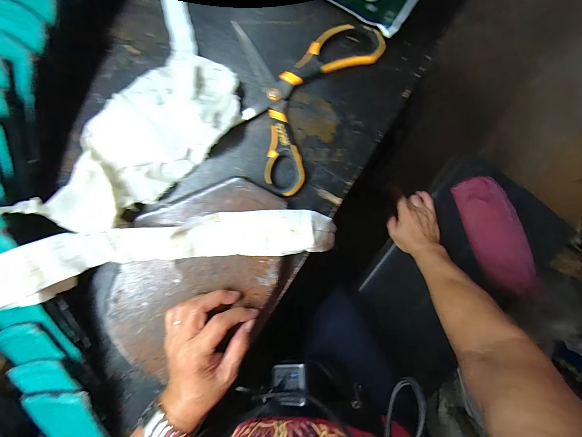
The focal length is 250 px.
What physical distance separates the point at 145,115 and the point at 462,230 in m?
0.563

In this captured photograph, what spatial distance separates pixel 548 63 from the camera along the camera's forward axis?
1006 mm

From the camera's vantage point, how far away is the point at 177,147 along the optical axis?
27.7 cm

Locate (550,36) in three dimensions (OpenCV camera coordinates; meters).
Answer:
(1.019, -0.713, 0.971)

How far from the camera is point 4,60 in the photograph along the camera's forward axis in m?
0.233

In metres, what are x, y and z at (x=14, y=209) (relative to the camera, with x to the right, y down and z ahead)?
(-0.283, -0.009, 0.254)

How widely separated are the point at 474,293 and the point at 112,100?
0.511 metres

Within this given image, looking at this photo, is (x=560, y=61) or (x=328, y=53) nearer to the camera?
(x=328, y=53)

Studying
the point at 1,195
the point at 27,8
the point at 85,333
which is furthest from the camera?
the point at 85,333

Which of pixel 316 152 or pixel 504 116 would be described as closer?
pixel 316 152

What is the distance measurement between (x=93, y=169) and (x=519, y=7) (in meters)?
1.488

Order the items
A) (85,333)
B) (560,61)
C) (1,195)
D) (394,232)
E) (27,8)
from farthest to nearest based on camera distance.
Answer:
(560,61) → (394,232) → (85,333) → (1,195) → (27,8)

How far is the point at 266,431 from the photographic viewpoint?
9.53 inches

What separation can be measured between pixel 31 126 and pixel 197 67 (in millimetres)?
183

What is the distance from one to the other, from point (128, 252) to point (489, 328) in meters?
0.440

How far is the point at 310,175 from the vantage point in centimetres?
28.7

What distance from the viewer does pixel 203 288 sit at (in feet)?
0.958

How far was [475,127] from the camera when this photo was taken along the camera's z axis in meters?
1.086

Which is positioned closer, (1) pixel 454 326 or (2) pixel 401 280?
(1) pixel 454 326

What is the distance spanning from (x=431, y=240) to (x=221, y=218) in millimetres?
403

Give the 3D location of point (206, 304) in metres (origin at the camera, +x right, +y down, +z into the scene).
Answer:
(-0.089, 0.091, 0.261)

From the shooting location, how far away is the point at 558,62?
39.15 inches

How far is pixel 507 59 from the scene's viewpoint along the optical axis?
101.4 centimetres
